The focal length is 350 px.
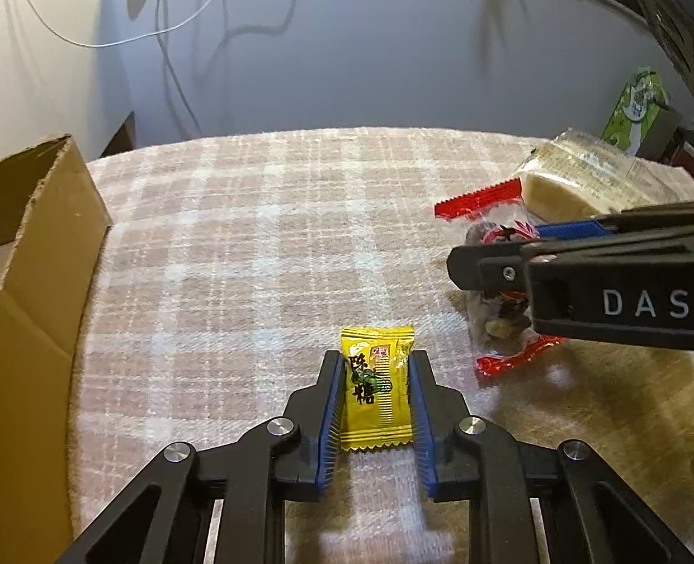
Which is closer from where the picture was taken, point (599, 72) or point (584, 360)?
point (584, 360)

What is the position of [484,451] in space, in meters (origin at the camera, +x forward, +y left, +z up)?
(0.067, -0.030, -0.039)

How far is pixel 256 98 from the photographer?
1.901 feet

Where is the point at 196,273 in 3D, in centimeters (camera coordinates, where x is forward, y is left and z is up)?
(15.8, 7.4, 0.4)

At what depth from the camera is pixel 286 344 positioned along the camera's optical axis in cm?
14.0

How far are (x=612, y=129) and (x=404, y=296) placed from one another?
2.948ft

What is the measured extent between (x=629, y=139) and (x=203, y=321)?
0.954 m

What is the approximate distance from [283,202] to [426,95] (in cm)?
56.9

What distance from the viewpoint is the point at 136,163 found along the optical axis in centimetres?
20.8

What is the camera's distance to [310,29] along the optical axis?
48.0cm

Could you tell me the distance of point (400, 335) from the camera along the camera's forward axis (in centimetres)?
12.4

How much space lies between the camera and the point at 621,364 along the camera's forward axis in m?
0.134

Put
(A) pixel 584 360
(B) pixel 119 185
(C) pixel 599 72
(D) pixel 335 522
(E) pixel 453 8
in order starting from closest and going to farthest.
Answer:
(D) pixel 335 522 → (A) pixel 584 360 → (B) pixel 119 185 → (E) pixel 453 8 → (C) pixel 599 72

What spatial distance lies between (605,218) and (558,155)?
2.98 inches

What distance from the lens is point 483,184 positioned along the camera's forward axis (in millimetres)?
207

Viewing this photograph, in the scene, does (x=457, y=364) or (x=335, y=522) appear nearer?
(x=335, y=522)

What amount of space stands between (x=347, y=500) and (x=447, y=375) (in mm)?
64

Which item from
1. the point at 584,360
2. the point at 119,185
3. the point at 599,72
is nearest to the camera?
the point at 584,360

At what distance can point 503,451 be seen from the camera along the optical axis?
0.218 feet

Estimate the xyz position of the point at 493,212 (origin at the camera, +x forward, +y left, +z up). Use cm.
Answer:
(14.4, -6.6, 3.2)

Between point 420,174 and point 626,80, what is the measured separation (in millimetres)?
851

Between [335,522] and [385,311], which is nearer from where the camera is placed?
[335,522]

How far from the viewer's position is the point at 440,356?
0.139 metres
